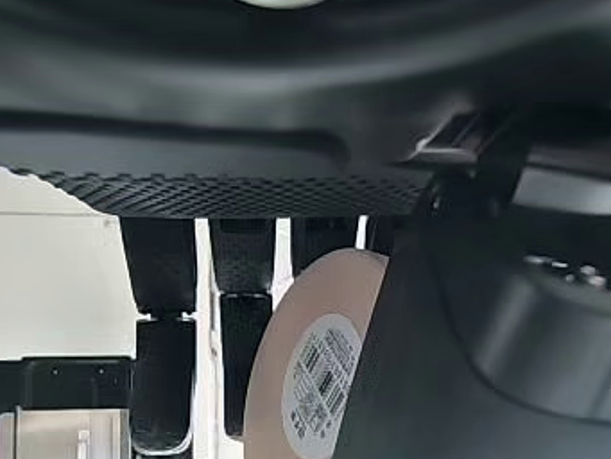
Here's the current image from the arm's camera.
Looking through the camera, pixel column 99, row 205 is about 4.2 inches away.
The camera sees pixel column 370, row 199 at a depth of 4.0 inches.
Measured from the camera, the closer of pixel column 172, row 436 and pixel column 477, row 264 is pixel column 477, row 264.
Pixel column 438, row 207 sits 2.8 inches from the camera.
